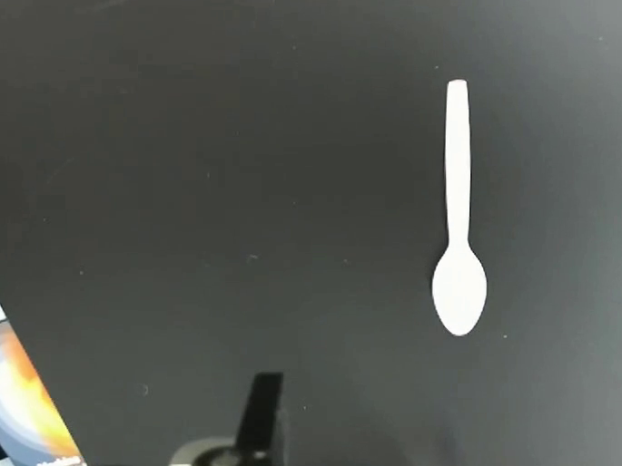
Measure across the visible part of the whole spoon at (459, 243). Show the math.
True size ~ 15.1 cm
Edges: (459, 80), (459, 335)
Size in pixels = 335 - 80 = 255 px
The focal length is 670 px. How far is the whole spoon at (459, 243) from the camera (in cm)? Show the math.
Depth = focal length * true size / size in pixels = 670 * 15.1 / 255 = 39.7 cm
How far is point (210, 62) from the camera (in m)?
0.393
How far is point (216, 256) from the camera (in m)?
0.438
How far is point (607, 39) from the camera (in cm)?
34.7
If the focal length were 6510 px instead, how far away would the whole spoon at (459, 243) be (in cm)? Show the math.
Depth = focal length * true size / size in pixels = 6510 * 15.1 / 255 = 385.5 cm
